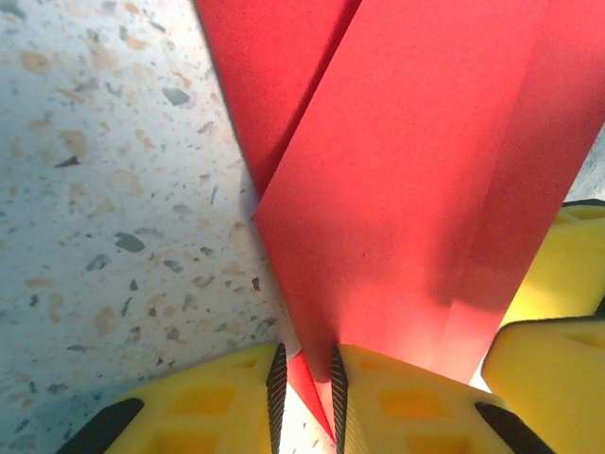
In this image, which is closer: the surface at (359, 129) or the surface at (173, 426)? the surface at (173, 426)
What's the range from the camera to the surface at (136, 209)? 63 mm
Depth reading at the surface at (300, 33)? 66 mm
What's the distance to the surface at (423, 66) from the camera position? 78 mm
So how far away from us is the surface at (266, 368) in this picture? 74 mm
distance camera the surface at (281, 390) 90 mm
How much is the distance from the surface at (281, 390) to the surface at (136, 209)? 56 mm
